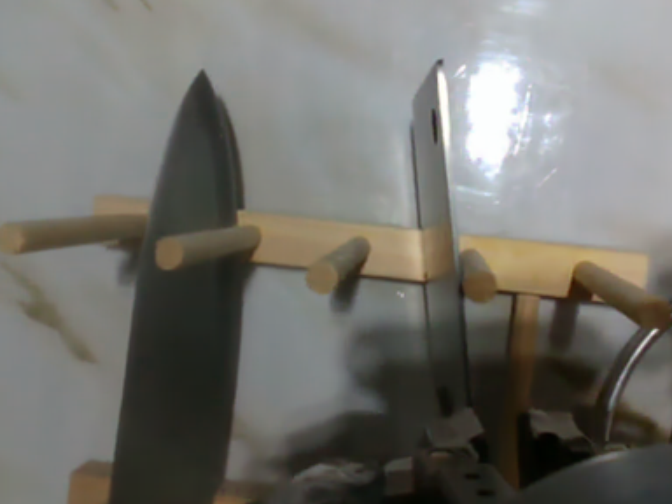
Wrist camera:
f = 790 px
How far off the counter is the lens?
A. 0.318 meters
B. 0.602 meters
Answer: A
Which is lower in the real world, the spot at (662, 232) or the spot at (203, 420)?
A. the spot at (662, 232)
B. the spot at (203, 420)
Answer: A
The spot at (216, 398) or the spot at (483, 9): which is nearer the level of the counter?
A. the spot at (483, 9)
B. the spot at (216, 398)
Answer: A
